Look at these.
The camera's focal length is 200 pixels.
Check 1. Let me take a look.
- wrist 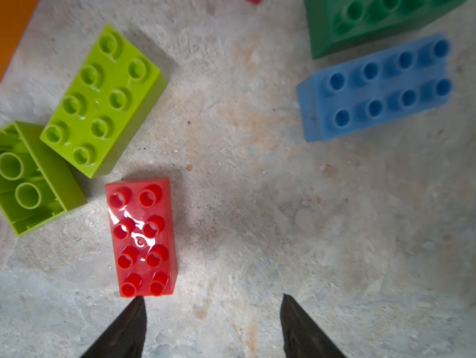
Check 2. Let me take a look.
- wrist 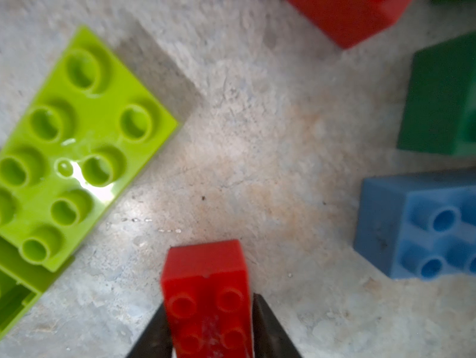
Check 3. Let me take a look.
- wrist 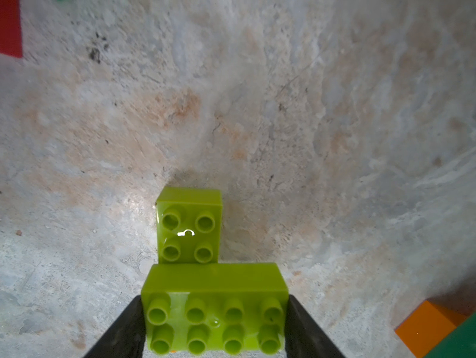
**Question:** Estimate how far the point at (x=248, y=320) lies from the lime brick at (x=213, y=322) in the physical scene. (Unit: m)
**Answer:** 0.016

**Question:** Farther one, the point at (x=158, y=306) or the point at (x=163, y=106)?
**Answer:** point at (x=163, y=106)

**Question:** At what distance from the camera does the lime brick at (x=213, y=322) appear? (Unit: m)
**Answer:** 0.085

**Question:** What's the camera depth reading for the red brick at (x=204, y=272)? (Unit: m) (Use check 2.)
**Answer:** 0.069

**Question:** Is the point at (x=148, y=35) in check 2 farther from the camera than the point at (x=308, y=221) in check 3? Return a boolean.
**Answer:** False

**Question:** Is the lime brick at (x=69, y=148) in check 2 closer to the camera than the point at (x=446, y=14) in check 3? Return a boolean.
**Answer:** True

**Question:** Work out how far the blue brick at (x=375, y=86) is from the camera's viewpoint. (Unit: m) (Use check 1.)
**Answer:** 0.113

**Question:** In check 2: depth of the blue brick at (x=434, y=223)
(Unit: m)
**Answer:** 0.077

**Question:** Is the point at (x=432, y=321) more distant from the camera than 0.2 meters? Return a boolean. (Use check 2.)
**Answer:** False

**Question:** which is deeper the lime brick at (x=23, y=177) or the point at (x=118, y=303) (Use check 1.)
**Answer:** point at (x=118, y=303)

